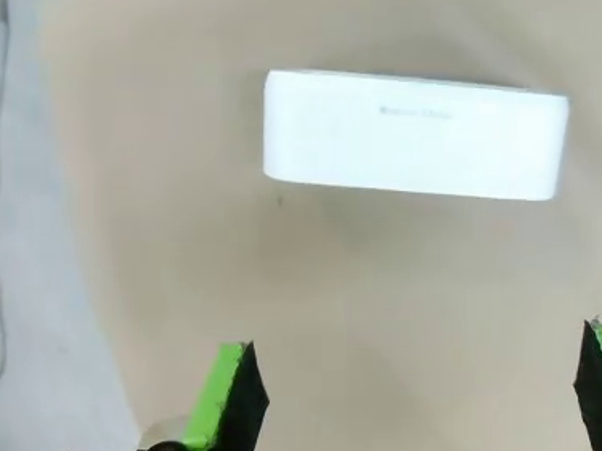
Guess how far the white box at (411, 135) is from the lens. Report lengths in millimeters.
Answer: 238 millimeters.
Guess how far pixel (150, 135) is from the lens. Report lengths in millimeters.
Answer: 326 millimeters.
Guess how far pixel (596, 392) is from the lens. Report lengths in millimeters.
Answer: 117 millimeters.
